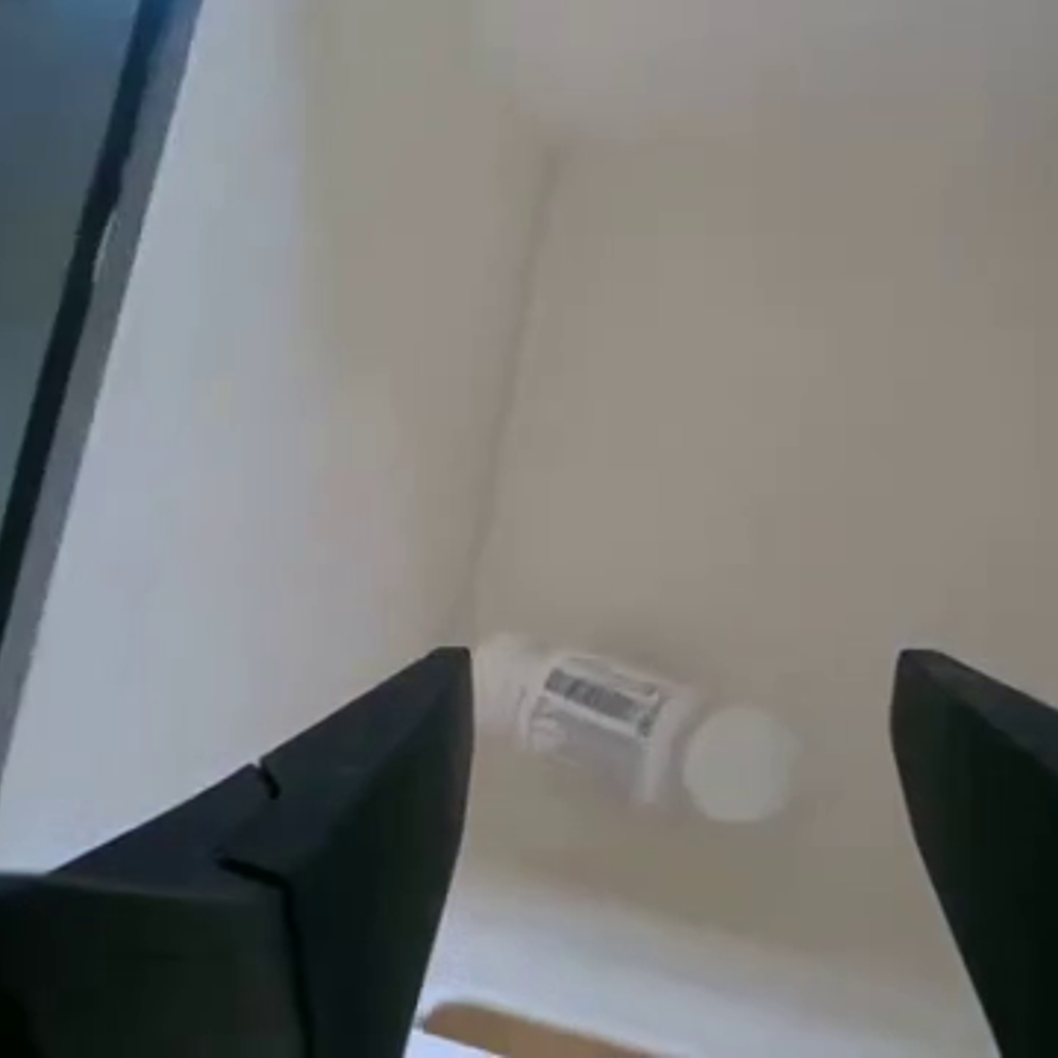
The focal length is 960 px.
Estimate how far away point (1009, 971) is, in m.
0.08
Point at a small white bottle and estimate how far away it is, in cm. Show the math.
Location: (595, 715)
Edge pixels: (609, 786), (648, 675)
Span in the image = √((648 − 609)² + (786 − 675)²) = 118 px
Actual span ≈ 4.9 cm
Distance from the camera = focal length × actual span / span in the image = 960 × 4.9 / 118 = 39.9 cm
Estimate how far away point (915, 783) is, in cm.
10.0
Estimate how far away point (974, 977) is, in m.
0.09
